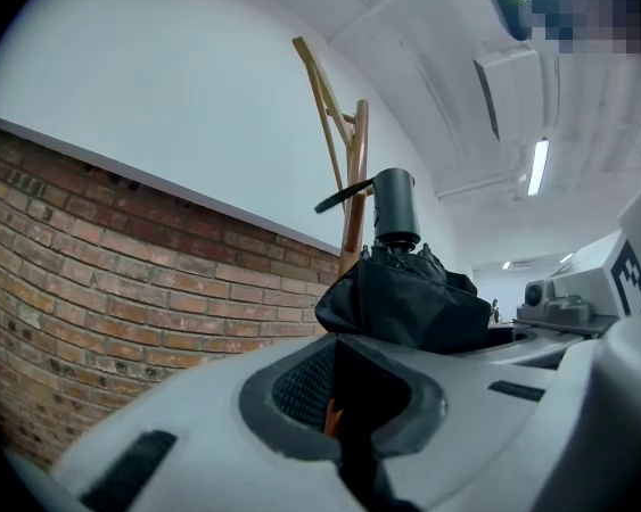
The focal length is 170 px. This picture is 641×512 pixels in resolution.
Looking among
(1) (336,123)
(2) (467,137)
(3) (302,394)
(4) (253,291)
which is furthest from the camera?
(2) (467,137)

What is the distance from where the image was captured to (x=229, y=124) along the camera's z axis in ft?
1.376

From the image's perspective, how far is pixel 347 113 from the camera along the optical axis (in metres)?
0.841

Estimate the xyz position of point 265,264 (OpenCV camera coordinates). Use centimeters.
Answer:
(-20.0, 3.2, 62.0)

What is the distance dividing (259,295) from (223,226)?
0.861 feet

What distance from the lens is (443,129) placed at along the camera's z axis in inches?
55.63

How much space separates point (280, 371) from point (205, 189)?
0.474 metres

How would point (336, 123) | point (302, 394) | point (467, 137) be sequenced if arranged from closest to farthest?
point (302, 394) → point (336, 123) → point (467, 137)

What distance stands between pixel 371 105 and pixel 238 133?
1.283 metres

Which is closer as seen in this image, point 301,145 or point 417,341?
point 417,341

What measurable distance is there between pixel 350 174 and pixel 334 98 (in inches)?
5.22

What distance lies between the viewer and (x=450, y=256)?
2.241m

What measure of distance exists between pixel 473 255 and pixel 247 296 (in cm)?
471.0

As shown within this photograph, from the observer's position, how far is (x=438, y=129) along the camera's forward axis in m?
1.437

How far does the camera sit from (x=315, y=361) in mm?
81

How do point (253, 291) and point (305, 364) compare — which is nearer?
point (305, 364)

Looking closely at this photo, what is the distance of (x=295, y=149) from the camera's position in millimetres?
580

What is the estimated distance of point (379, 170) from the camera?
0.994 m

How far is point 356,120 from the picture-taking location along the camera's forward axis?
1.080ft

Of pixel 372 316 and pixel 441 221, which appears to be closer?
pixel 372 316

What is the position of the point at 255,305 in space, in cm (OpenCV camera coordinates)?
(-22.8, 17.3, 57.8)

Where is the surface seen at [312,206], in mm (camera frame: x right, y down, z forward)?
(-30, -179, 606)

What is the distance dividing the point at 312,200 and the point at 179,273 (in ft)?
1.626
